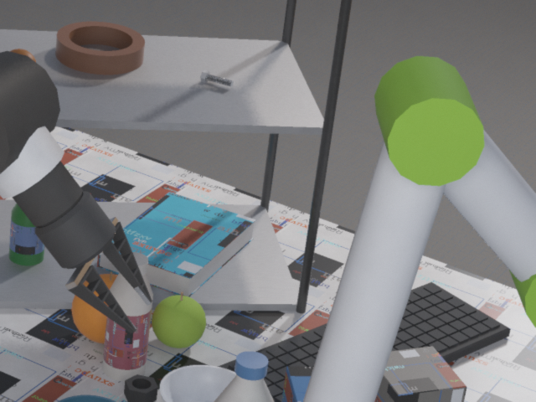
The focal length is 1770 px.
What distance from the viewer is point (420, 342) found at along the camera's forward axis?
6.767 feet

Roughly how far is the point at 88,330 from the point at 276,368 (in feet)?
0.703

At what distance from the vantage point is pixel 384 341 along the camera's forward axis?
4.508ft

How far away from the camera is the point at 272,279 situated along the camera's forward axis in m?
2.168

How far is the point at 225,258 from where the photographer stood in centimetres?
218.5

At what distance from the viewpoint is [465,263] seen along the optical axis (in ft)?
11.806

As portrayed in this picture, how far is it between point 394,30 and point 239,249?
256.5cm

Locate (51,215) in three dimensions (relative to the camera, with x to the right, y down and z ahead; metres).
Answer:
(-0.209, 0.014, 1.713)

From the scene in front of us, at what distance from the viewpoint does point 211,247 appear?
2.163 metres

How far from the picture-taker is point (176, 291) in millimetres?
2109

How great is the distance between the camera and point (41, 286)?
208.7 cm

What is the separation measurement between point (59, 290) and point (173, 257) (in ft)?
0.472

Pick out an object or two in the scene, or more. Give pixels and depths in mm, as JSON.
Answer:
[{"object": "book", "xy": [184, 242], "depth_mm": 2166}]

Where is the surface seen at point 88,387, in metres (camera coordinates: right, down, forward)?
(-0.195, 0.203, 1.929)

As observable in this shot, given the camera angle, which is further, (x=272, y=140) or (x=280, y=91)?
(x=272, y=140)

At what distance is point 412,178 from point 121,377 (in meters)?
0.735

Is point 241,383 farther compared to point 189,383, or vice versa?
point 189,383

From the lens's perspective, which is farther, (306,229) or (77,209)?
(306,229)
